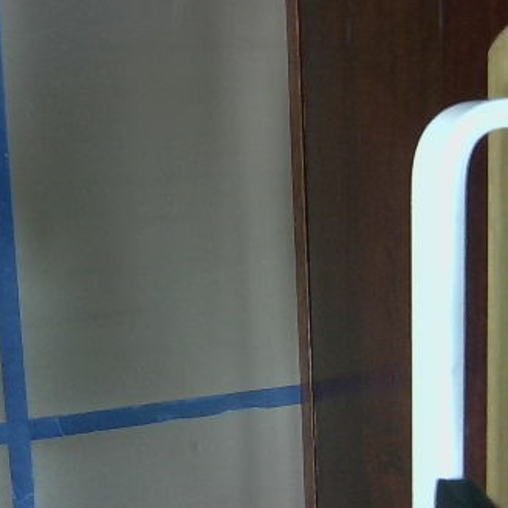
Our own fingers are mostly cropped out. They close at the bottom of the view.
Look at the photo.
**in gripper frame, up/down to the white handle seen at 451,137? A rough figure will do.**
Up 81 millimetres.

**What advance is still needed to bring the fingertips level with the white handle seen at 451,137? A rough figure will do.**
Approx. 25 millimetres.

**teleop check: sideways distance from claw to the white handle seen at 451,137? A rough figure will do.**
Right 60 millimetres.

